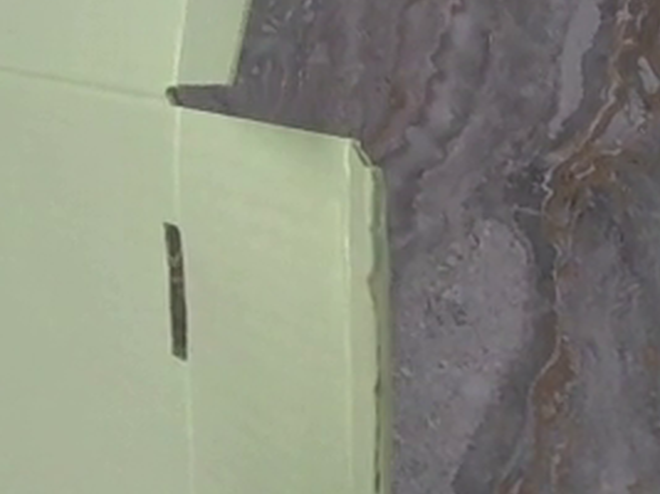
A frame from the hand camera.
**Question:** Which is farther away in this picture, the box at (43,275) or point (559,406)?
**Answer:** I think point (559,406).

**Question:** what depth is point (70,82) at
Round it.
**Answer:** About 16 centimeters from the camera.

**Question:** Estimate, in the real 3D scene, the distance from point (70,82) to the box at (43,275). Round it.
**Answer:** 4 centimeters or so.

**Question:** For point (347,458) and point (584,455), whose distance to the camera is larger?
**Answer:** Point (584,455), I'd say.

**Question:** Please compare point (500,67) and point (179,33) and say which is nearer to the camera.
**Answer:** Point (179,33) sits closer.

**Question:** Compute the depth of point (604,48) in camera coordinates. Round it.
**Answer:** 40 centimeters.

